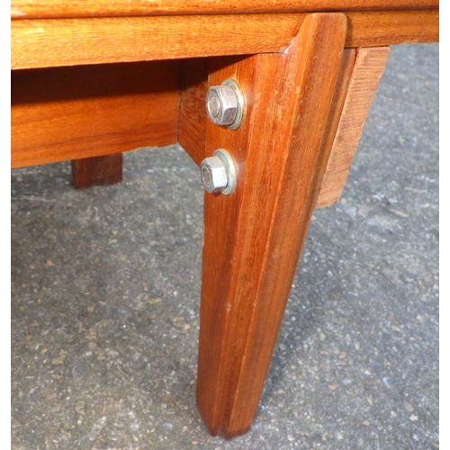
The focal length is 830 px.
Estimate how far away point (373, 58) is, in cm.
39.0
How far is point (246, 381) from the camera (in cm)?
49.4
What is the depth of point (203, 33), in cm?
32.6
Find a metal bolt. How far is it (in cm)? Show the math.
Position in the image: (225, 104)
Endpoints: (222, 83), (230, 129)
Size in the image = √((230 − 222)² + (129 − 83)²) = 47 px
Real size ≈ 2.1 cm
Depth = focal length × real size ÷ size in the image = 830 × 2.1 ÷ 47 = 37.1 cm
